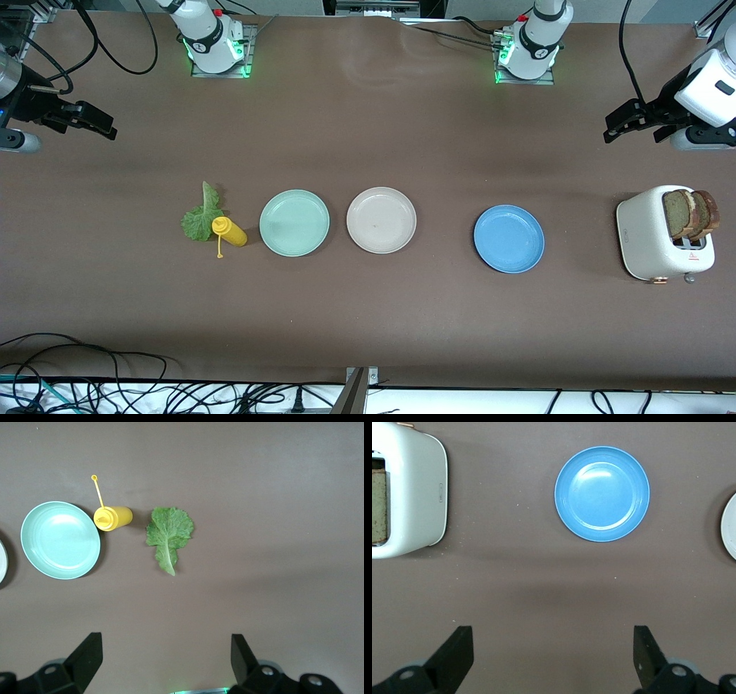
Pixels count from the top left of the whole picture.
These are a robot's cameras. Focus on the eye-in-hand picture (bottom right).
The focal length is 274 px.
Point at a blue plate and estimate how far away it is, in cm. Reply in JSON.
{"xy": [602, 493], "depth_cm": 58.5}
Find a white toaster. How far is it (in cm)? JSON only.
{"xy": [418, 490], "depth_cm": 45.7}
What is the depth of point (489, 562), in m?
0.605
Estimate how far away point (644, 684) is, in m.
0.124
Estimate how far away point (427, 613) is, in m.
0.616
